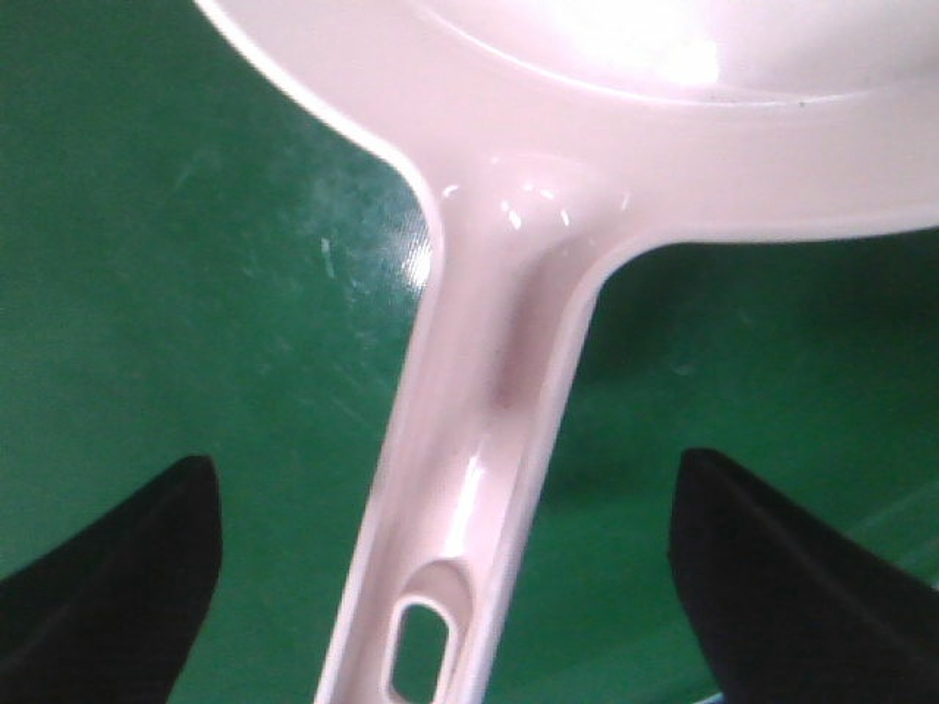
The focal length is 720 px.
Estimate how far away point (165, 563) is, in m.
0.097
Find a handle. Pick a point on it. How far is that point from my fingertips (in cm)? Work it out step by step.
Where the fingertips would meet: at (450, 500), depth: about 12.0 cm
Handle: at (501, 329), depth: about 12.4 cm
Ahead = object depth - fingertip depth = 12.4 - 12.0 = 0.4 cm
Right of the fingertips: about 0.9 cm
Down from the fingertips: about -2.9 cm
Total distance = sqrt(ahead^2 + right^2 + down^2) = sqrt(0.4^2 + 0.9^2 + (-2.9)^2) = 3.1 cm
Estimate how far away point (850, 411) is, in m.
0.177
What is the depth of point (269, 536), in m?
0.269
